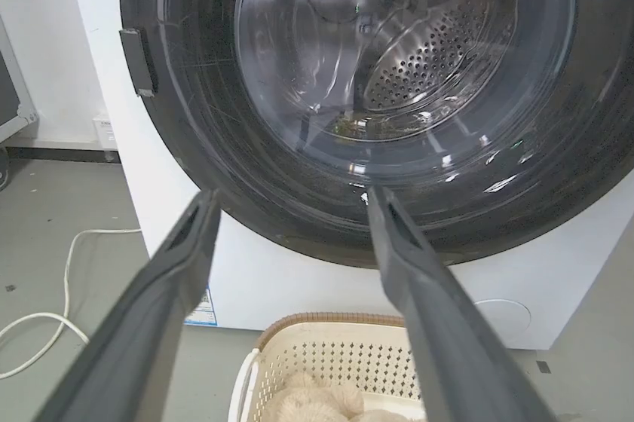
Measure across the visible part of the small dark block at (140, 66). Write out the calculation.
True size ≈ 6.2 cm
Endpoints: (130, 28), (149, 97)
Size in pixels = √((149 − 130)² + (97 − 28)²) = 72 px
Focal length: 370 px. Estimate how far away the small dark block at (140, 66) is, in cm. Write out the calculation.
Distance from the camera = focal length × true size / size in pixels = 370 × 6.2 / 72 = 31.9 cm
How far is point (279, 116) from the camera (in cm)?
41.2
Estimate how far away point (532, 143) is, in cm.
36.0
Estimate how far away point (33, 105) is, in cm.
106.0
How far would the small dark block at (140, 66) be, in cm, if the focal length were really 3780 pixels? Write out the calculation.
Distance from the camera = focal length × true size / size in pixels = 3780 × 6.2 / 72 = 325.5 cm
